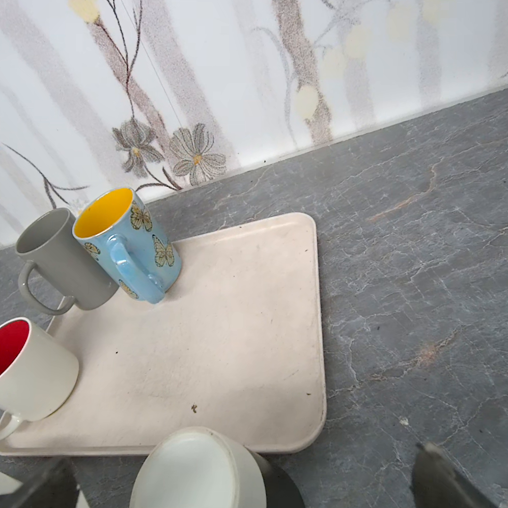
For the tray at [214, 358] to reach the grey mug, which vertical direction in the image does it need to move?
up

To put the tray at [214, 358] where the grey mug is, should it go right or left in the photo?
left

